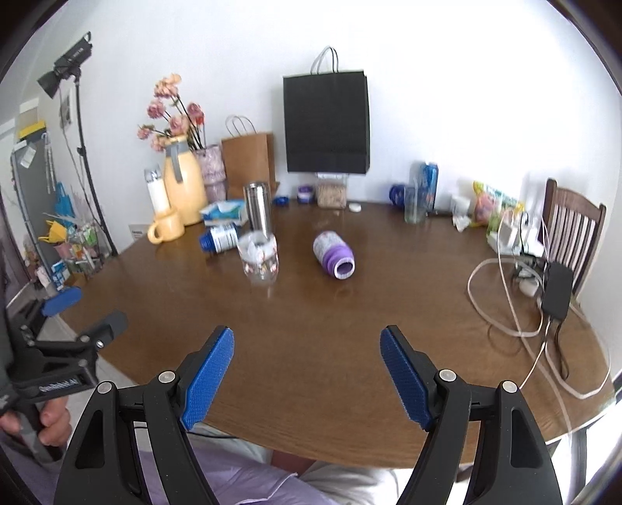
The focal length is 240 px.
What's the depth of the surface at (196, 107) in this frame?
~0.587 meters

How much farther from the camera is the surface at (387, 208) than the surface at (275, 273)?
~0.305 meters

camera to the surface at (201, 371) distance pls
~0.074 meters

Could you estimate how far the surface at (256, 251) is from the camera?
~0.400 meters

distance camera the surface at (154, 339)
~0.340 meters

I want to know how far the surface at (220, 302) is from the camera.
~0.417 meters

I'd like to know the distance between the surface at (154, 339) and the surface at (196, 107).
~0.687 meters

